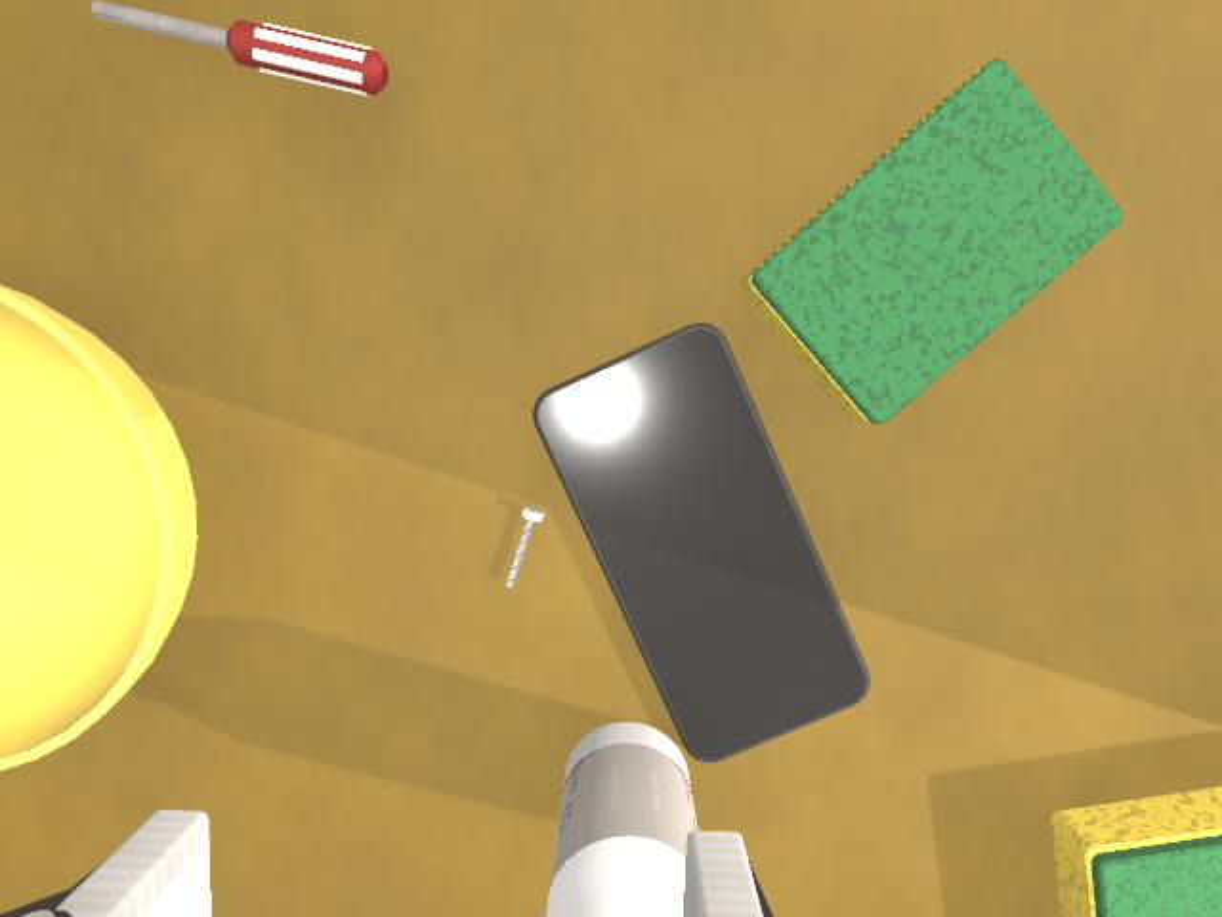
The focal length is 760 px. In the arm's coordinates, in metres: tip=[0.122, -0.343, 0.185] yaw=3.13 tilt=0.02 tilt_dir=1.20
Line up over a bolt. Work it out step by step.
Bolt: at (531, 518)
Where the gripper would land: (538, 609)
Error right in the image ≈ -0.002 m
Error up in the image ≈ 0.033 m
Image right, in the arm's axes = (cos(yaw), sin(yaw)) = (cos(3.13), sin(3.13)) = (-1.000, 0.012)
Image up, in the arm's axes = (-sin(yaw), cos(yaw)) = (-0.012, -1.000)
Move = error right · image right + error up · image up = -0.002 · (-1.000, 0.012) + 0.033 · (-0.012, -1.000) = (0.002, -0.033) m
New position = tip + move = (0.122, -0.343) + (0.002, -0.033) = (0.124, -0.376) m
Distance to move = √(0.002² + (-0.033)²) = 0.033 m
Lined up before the move (within 0.02 m)? 0.033 ≥ 0.02, so no
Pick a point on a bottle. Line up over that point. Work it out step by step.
Bottle: at (623, 826)
Where the gripper would land: (538, 609)
Error right in the image ≈ 0.031 m
Error up in the image ≈ -0.041 m
Image right, in the arm's axes = (cos(yaw), sin(yaw)) = (cos(3.13), sin(3.13)) = (-1.000, 0.012)
Image up, in the arm's axes = (-sin(yaw), cos(yaw)) = (-0.012, -1.000)
Move = error right · image right + error up · image up = 0.031 · (-1.000, 0.012) + (-0.041) · (-0.012, -1.000) = (-0.031, 0.041) m
New position = tip + move = (0.122, -0.343) + (-0.031, 0.041) = (0.091, -0.302) m
Distance to move = √((-0.031)² + 0.041²) = 0.051 m
Lined up before the move (within 0.02 m)? 0.051 ≥ 0.02, so no
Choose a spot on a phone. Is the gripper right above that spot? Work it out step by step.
Phone: at (703, 543)
Where the gripper would land: (538, 609)
Error right in the image ≈ 0.056 m
Error up in the image ≈ 0.028 m
Image right, in the arm's axes = (cos(yaw), sin(yaw)) = (cos(3.13), sin(3.13)) = (-1.000, 0.012)
Image up, in the arm's axes = (-sin(yaw), cos(yaw)) = (-0.012, -1.000)
Move = error right · image right + error up · image up = 0.056 · (-1.000, 0.012) + 0.028 · (-0.012, -1.000) = (-0.056, -0.027) m
New position = tip + move = (0.122, -0.343) + (-0.056, -0.027) = (0.066, -0.370) m
Distance to move = √((-0.056)² + (-0.027)²) = 0.062 m
Lined up (within 0.02 m)? 0.062 ≥ 0.02, so no
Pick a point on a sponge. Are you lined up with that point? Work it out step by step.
Sponge: at (932, 247)
Where the gripper would land: (538, 609)
Error right in the image ≈ 0.115 m
Error up in the image ≈ 0.122 m
Image right, in the arm's axes = (cos(yaw), sin(yaw)) = (cos(3.13), sin(3.13)) = (-1.000, 0.012)
Image up, in the arm's axes = (-sin(yaw), cos(yaw)) = (-0.012, -1.000)
Move = error right · image right + error up · image up = 0.115 · (-1.000, 0.012) + 0.122 · (-0.012, -1.000) = (-0.116, -0.121) m
New position = tip + move = (0.122, -0.343) + (-0.116, -0.121) = (0.006, -0.464) m
Distance to move = √((-0.116)² + (-0.121)²) = 0.168 m
Lined up (within 0.02 m)? 0.168 ≥ 0.02, so no
